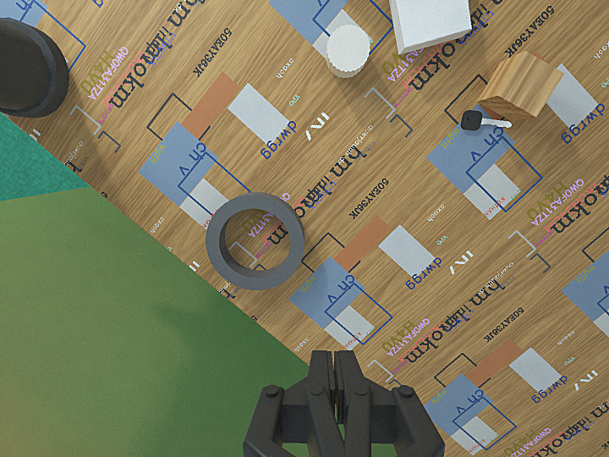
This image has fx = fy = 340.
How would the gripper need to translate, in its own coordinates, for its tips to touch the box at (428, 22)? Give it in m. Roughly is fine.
right 0.10, up 0.19, forward 0.22

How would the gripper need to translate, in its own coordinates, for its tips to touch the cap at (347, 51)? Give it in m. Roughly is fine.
right 0.02, up 0.17, forward 0.22

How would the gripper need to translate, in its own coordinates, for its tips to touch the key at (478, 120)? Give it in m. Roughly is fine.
right 0.16, up 0.11, forward 0.24

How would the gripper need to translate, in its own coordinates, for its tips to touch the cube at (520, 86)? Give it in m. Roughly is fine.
right 0.18, up 0.13, forward 0.20

